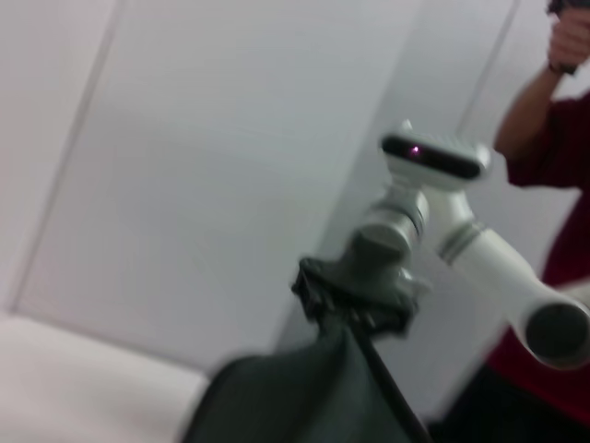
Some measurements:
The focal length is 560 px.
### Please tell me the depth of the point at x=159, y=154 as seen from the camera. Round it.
80cm

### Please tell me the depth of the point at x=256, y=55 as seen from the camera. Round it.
78cm

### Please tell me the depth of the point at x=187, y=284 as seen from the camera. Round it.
86cm

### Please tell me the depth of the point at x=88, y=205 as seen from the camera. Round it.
81cm

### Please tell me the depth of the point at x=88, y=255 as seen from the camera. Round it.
83cm

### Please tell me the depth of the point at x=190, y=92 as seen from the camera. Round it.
78cm

